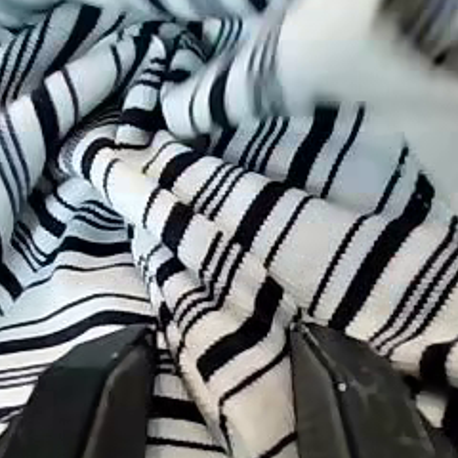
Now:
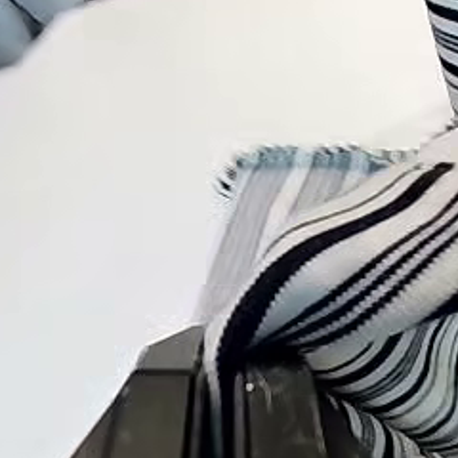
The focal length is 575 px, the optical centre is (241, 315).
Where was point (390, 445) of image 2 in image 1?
on the gripper
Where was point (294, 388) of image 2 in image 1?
on the gripper
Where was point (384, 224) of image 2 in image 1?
moved
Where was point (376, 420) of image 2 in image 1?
on the gripper
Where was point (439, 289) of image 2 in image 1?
moved
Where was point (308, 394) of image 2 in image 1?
on the gripper
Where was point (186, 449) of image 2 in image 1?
on the gripper
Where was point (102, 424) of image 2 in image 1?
on the gripper
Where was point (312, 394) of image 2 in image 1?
on the gripper
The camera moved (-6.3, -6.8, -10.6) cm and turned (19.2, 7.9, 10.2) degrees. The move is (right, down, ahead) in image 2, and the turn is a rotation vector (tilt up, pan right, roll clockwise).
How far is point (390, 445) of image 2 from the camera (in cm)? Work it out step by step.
Match in image 1: it moves with the camera, so can't triangulate
Estimated depth ~ 9.4 cm
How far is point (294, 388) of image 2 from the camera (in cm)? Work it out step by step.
Match in image 1: it moves with the camera, so can't triangulate
Estimated depth ~ 7.1 cm
